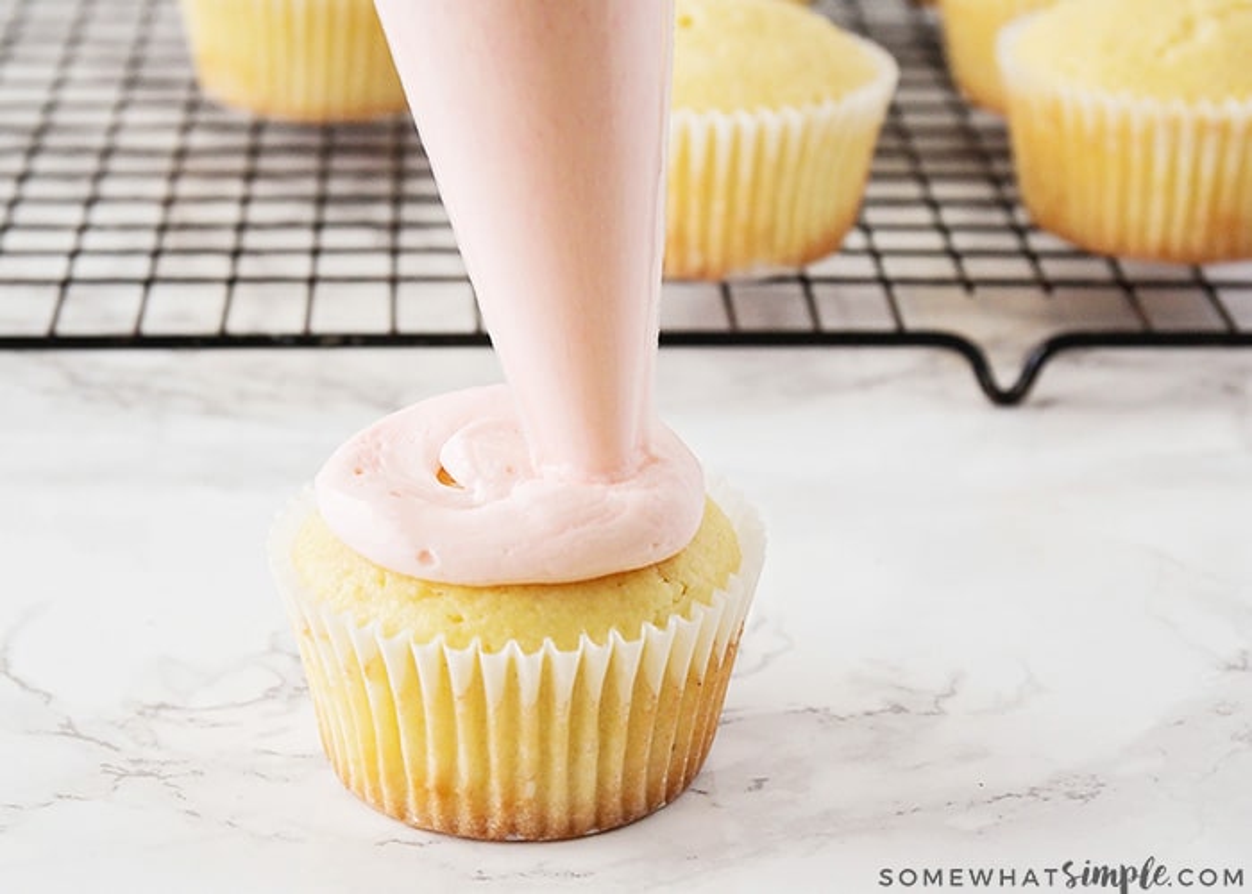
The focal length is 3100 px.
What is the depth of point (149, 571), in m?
0.528
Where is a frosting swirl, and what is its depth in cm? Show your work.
Position in the image: (499, 499)
Opposite edges: (317, 481), (700, 517)
Size in pixels = √((700 - 317)² + (517 - 481)²) = 385 px
True size ≈ 5.5 cm
Depth = focal length · true size / size in pixels = 3100 · 5.5 / 385 = 44.3 cm
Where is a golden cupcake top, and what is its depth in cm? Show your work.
Position in the image: (517, 601)
Opposite edges: (319, 596), (737, 569)
Size in pixels = √((737 - 319)² + (596 - 569)²) = 419 px
True size ≈ 6.0 cm
Depth = focal length · true size / size in pixels = 3100 · 6.0 / 419 = 44.4 cm
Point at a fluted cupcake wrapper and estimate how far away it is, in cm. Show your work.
Position in the image: (521, 712)
Opposite edges: (317, 716), (721, 705)
Size in pixels = √((721 - 317)² + (716 - 705)²) = 404 px
True size ≈ 5.9 cm
Depth = focal length · true size / size in pixels = 3100 · 5.9 / 404 = 45.3 cm
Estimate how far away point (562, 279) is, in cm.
41.8
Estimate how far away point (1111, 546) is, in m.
0.550
